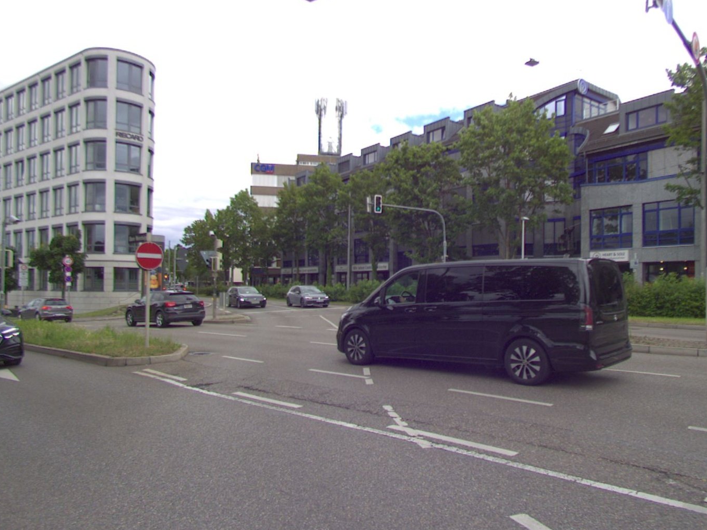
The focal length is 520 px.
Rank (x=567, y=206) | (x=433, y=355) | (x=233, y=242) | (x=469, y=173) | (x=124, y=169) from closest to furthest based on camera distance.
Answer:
(x=433, y=355)
(x=469, y=173)
(x=567, y=206)
(x=124, y=169)
(x=233, y=242)

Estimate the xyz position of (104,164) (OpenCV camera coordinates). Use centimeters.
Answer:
(-2307, -908, 5034)

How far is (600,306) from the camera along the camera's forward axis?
6564 millimetres

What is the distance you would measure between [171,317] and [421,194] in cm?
2631

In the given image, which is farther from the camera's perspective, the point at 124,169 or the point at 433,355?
the point at 124,169

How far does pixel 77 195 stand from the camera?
151 feet

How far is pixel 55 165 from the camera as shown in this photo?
162 feet

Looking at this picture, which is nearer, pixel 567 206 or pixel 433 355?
pixel 433 355

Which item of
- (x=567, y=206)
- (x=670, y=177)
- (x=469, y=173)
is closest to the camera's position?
(x=670, y=177)

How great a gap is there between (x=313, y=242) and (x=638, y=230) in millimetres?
34878

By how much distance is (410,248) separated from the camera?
43.5 m

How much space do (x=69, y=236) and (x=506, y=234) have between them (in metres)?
37.9

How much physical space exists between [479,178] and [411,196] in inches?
250

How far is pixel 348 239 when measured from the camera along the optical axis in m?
61.3

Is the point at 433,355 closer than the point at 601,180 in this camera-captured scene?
Yes

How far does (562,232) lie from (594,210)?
626 centimetres

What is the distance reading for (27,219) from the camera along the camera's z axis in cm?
5261

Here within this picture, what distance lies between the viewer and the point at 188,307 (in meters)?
20.5

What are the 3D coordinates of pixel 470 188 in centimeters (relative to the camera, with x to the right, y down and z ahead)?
(843, -536, 3692)

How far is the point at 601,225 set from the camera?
3457cm

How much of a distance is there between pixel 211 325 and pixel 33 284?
38.6 m

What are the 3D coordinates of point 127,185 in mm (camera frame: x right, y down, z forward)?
(-19162, -6570, 46039)

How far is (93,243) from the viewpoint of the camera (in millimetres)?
54636
